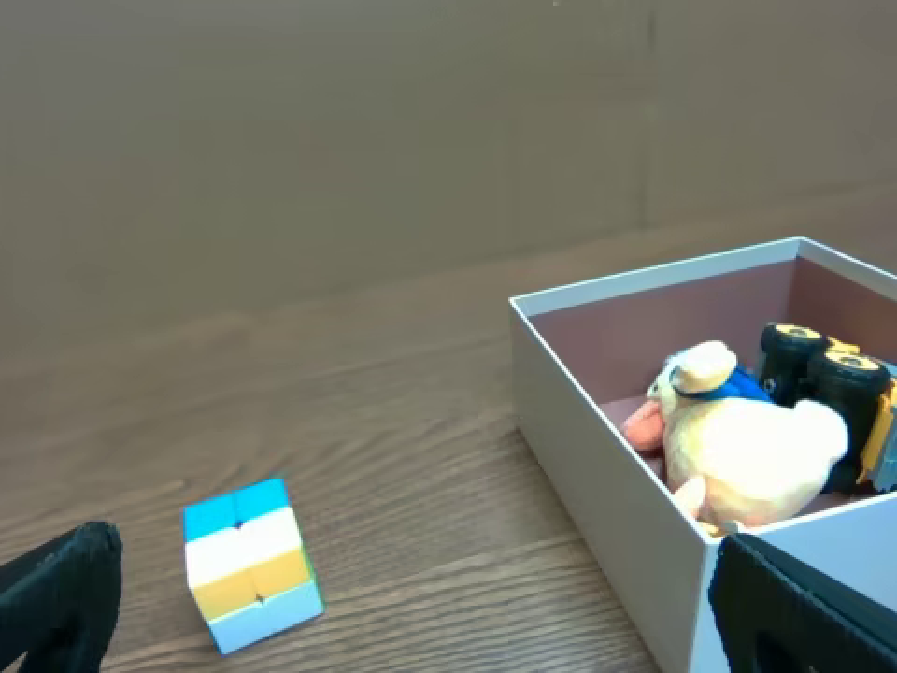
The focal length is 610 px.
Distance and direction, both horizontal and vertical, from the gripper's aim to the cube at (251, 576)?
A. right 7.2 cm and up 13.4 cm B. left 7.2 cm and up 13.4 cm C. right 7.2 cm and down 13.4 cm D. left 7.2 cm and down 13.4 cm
D.
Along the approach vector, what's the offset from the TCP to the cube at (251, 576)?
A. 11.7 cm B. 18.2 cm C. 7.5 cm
A.
